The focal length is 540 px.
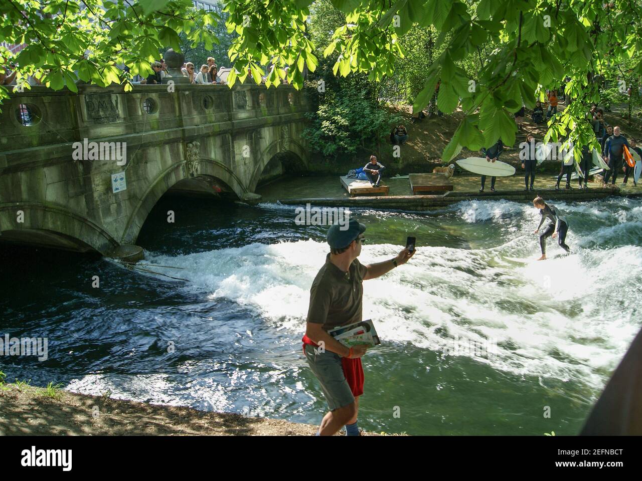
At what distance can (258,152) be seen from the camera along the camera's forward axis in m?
18.4

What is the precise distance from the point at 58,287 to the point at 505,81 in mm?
9510

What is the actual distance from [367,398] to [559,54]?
174 inches

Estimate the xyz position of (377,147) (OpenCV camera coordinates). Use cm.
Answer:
(235, -389, 2264)

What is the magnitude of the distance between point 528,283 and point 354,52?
6703 mm

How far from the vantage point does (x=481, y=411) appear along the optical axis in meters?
6.33

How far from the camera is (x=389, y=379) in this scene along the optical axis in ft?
23.2

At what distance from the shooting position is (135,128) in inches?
476

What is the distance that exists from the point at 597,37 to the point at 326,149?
54.4 ft

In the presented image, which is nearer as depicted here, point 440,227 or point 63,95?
point 63,95

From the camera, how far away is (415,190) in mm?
17510

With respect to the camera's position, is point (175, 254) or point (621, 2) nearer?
point (621, 2)

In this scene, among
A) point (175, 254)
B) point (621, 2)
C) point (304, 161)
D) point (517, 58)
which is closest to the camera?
point (517, 58)

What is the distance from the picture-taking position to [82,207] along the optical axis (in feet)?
35.5

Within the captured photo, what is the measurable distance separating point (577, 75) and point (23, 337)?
8.60 meters

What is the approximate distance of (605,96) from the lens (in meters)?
22.1

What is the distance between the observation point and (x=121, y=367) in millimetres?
7478

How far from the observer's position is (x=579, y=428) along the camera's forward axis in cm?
603

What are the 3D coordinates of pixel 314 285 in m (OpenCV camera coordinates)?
(-0.05, 0.30, 3.70)

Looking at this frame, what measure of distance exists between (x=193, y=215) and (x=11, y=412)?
38.8 feet

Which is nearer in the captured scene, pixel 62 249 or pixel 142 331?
pixel 142 331

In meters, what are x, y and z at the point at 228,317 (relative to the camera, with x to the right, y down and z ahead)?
(-1.56, 1.30, 9.21)

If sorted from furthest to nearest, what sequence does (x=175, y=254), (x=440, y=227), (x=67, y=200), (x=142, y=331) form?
(x=440, y=227) → (x=175, y=254) → (x=67, y=200) → (x=142, y=331)
